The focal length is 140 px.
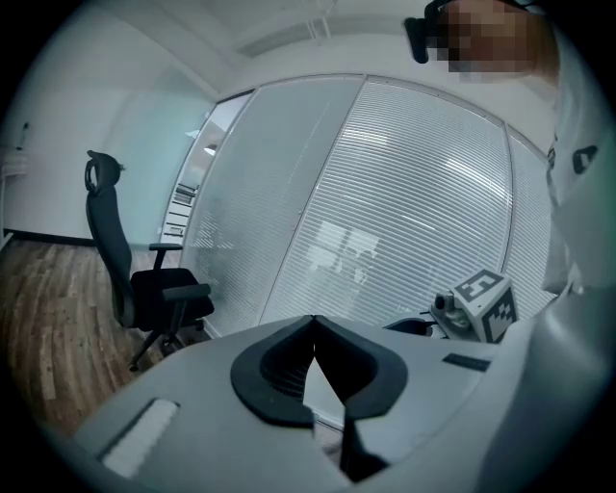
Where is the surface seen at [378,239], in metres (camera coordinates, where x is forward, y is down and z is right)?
(0.642, -0.022, 0.329)

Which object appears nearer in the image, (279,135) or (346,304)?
(346,304)

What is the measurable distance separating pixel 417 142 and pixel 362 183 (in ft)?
1.372

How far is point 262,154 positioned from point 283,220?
57.5 centimetres

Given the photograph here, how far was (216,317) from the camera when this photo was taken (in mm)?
1007

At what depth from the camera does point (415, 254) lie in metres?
0.576

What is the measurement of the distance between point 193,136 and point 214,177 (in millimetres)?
1318

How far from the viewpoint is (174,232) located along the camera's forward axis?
2031 millimetres

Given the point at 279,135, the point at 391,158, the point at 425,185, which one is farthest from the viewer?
the point at 279,135

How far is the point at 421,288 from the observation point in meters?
0.552

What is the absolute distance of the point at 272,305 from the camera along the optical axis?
0.808 m

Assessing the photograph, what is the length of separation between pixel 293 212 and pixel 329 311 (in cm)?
56.9

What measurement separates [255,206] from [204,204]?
651 mm

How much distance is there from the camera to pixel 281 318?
0.779 m

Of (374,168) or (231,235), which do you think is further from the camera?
(231,235)

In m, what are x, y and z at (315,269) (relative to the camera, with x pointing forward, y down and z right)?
(0.738, 0.129, 0.036)

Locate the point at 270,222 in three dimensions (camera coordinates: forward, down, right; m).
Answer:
(0.864, -0.128, -0.226)

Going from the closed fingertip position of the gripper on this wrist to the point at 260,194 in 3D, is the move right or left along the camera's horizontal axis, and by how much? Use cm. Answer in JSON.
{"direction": "left", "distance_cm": 32.6}

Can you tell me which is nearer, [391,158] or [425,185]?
[425,185]

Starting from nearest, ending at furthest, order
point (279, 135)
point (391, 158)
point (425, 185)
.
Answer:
point (425, 185) < point (391, 158) < point (279, 135)

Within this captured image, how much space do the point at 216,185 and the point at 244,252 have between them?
726 millimetres

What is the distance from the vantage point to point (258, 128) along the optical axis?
1.008 meters

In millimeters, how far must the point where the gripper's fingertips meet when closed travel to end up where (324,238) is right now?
635

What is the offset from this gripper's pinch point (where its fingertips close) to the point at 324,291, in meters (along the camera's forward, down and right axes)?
(0.600, 0.184, 0.075)

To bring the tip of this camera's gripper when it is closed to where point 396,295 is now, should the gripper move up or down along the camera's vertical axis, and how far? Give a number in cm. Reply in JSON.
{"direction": "down", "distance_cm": 18.1}

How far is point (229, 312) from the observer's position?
94.9cm

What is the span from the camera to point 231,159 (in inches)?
42.48
